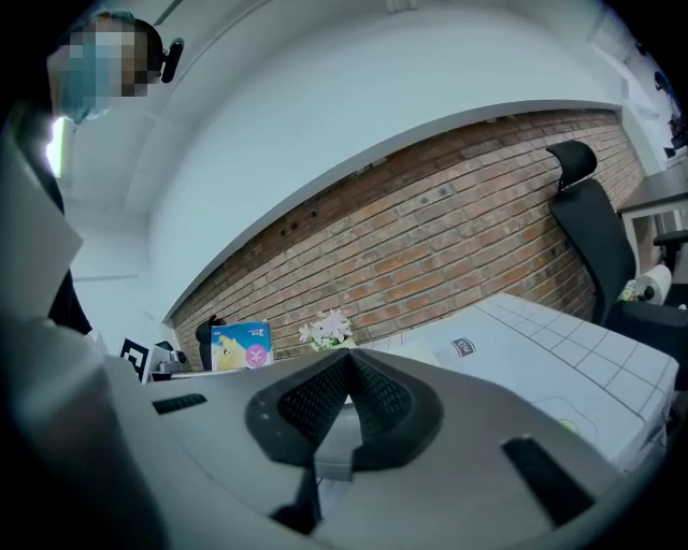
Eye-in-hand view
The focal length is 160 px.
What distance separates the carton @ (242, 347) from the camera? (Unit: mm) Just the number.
191
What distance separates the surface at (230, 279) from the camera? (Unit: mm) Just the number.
964
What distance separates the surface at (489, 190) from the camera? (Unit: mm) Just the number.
486
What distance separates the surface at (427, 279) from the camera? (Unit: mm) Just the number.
588
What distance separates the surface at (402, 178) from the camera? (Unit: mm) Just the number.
600
